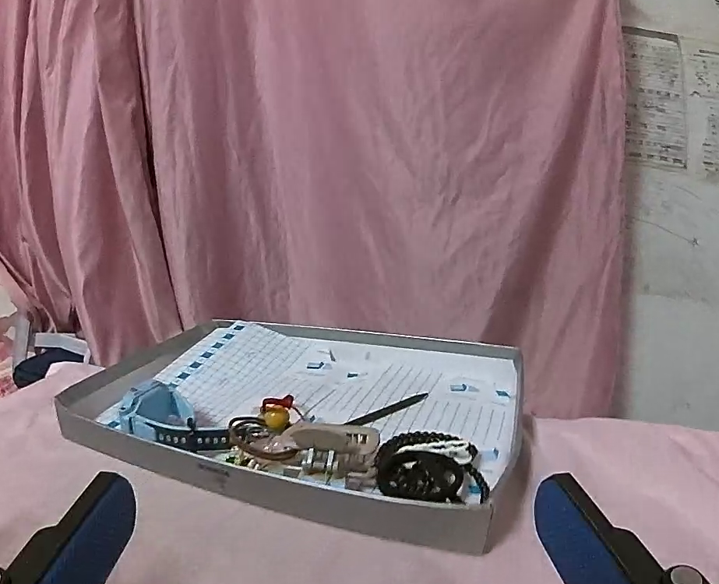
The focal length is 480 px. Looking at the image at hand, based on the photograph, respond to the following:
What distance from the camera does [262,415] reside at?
0.341 m

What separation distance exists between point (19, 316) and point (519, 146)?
4.107ft

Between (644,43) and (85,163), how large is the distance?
3.747ft

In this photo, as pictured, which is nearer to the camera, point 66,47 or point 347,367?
point 347,367

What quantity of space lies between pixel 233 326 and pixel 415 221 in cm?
43.5

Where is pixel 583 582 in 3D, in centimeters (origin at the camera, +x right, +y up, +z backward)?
(4.7, -5.7, -7.6)

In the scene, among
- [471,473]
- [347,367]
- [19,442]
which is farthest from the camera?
[347,367]

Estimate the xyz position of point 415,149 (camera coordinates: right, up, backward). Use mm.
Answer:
(99, 252, -816)

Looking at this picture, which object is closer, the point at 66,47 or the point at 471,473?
the point at 471,473

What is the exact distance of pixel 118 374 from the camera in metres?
0.411

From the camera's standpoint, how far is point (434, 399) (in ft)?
1.308

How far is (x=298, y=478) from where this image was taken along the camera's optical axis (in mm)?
271

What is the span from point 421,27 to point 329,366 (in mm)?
624

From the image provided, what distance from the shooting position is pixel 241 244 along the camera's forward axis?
0.987 metres

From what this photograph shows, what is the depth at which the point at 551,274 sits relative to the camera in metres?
0.816

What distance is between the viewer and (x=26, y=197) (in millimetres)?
1050

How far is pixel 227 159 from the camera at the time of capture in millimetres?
943

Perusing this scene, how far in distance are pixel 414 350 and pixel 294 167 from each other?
1.913 feet

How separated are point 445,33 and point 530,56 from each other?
0.149 meters

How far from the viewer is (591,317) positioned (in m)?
0.801

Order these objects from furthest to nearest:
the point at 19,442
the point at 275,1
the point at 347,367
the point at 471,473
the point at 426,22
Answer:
the point at 275,1, the point at 426,22, the point at 347,367, the point at 19,442, the point at 471,473

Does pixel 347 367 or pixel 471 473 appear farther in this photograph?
pixel 347 367

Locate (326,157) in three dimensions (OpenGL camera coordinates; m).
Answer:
(-0.061, 0.260, -0.900)
